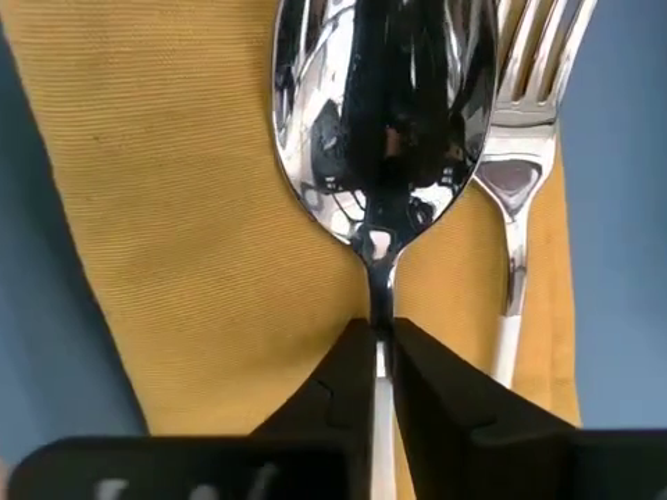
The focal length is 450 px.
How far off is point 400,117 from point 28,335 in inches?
3.38

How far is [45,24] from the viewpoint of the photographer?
0.07m

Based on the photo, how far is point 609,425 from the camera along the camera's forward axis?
0.16 m

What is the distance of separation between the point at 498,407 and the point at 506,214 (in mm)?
59

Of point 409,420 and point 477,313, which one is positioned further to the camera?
point 477,313

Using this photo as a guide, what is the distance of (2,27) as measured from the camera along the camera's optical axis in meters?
0.08

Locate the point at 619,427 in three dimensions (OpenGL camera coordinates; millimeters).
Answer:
(102, -64, -159)

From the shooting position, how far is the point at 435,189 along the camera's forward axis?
0.321ft

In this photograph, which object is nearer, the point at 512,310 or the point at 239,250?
the point at 239,250

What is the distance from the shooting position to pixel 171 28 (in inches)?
3.18

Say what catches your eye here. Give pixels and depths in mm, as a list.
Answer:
- napkin (164, 238): 89 mm
- fork (519, 181): 108 mm
- silver spoon (381, 113): 91 mm

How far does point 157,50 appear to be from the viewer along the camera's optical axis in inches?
3.17

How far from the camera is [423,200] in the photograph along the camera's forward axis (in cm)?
9.8

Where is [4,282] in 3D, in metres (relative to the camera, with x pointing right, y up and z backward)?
(-0.062, -0.006, -0.084)

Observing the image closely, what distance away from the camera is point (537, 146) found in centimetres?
10.7

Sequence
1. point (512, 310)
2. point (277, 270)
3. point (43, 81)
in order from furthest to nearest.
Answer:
point (512, 310) → point (277, 270) → point (43, 81)

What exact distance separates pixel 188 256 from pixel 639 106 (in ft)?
0.43

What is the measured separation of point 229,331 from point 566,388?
0.11m
